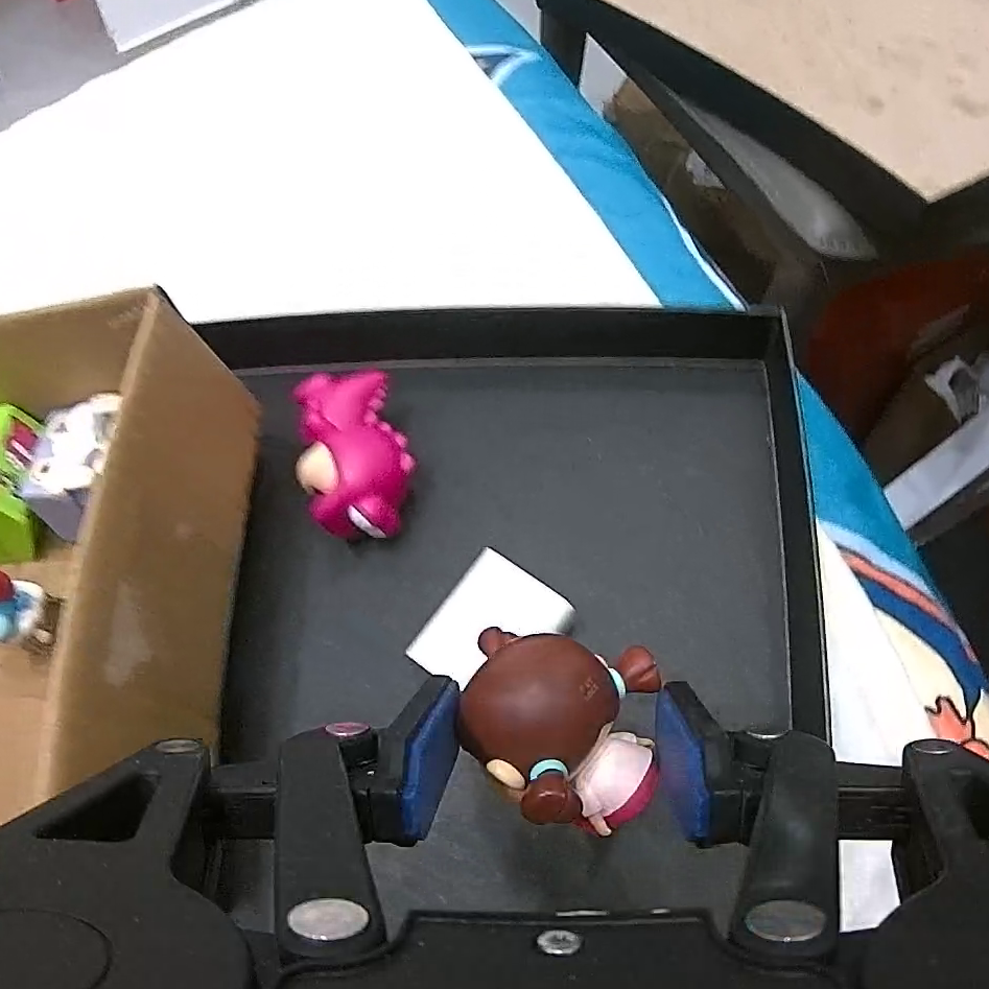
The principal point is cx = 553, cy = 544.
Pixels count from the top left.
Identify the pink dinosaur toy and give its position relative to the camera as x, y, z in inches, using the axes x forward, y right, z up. (10.4, -2.8, 0.6)
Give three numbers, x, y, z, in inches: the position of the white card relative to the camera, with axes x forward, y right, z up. (10.1, -0.9, -1.1)
